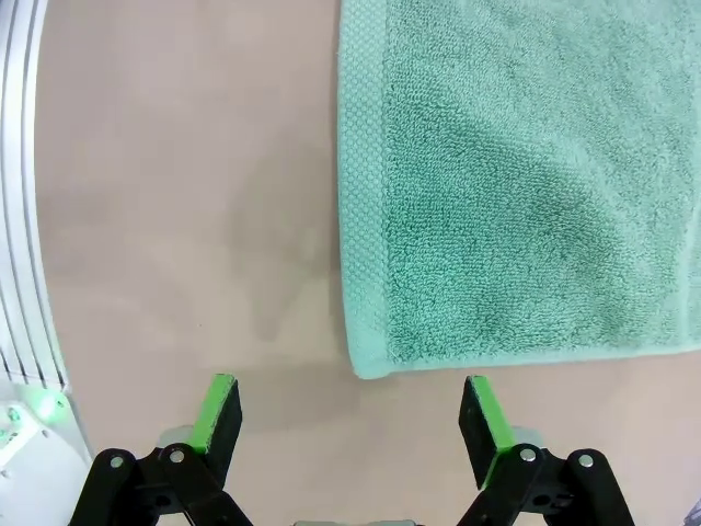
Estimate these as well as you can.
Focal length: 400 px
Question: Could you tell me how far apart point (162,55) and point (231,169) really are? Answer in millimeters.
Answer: Taking depth into account, point (162,55) and point (231,169) are 55 millimeters apart.

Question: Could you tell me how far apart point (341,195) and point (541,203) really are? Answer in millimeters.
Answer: Taking depth into account, point (341,195) and point (541,203) are 83 millimeters apart.

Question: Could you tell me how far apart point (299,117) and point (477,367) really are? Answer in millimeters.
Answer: Taking depth into account, point (299,117) and point (477,367) are 132 millimeters apart.

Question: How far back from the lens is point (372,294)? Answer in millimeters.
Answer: Point (372,294) lies at roughly 158 millimeters from the camera.

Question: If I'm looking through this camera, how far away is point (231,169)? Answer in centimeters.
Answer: The distance from the camera to point (231,169) is 14.1 centimeters.

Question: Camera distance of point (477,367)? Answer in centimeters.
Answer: The depth of point (477,367) is 17.5 centimeters.

